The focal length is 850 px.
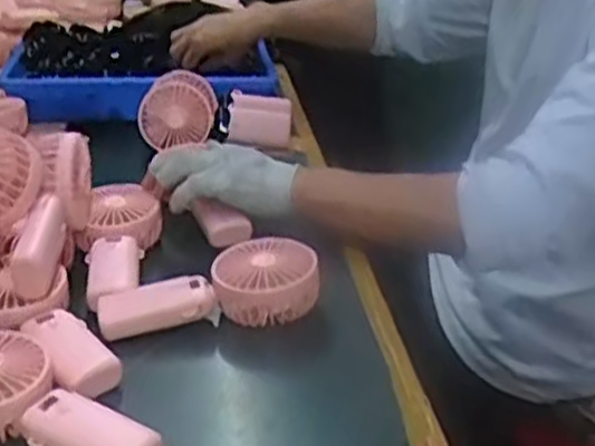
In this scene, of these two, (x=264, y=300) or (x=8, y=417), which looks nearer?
(x=8, y=417)

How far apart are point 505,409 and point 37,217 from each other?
1.985 ft

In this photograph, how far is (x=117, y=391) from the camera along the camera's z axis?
61.8 centimetres

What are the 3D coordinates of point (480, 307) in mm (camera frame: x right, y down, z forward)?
(209, 96, 977)

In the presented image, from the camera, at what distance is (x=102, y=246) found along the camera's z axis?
2.506 ft

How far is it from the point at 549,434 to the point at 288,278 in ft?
1.620

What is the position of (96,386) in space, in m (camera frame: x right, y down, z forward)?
(-0.145, 0.118, 0.606)

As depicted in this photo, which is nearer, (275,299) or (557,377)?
(275,299)

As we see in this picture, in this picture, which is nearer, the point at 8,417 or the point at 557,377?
the point at 8,417

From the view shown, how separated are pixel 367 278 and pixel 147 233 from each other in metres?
0.212

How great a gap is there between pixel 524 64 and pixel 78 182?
560 millimetres

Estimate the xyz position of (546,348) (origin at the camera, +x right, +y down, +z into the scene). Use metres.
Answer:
(0.279, 0.141, 0.963)

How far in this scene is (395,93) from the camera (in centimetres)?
124.3

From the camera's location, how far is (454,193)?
2.602 feet

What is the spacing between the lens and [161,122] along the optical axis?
0.997m

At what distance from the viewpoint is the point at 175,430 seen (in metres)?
0.600

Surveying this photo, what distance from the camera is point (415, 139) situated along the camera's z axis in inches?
51.98

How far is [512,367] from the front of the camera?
0.976m

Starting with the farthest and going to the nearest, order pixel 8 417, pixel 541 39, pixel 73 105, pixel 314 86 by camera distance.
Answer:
pixel 314 86 → pixel 73 105 → pixel 541 39 → pixel 8 417

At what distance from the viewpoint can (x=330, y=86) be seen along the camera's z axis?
1330 millimetres

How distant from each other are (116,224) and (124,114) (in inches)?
13.10

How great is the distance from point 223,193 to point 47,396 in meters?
0.290

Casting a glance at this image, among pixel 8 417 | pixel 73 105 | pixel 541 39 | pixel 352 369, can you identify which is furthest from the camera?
pixel 73 105
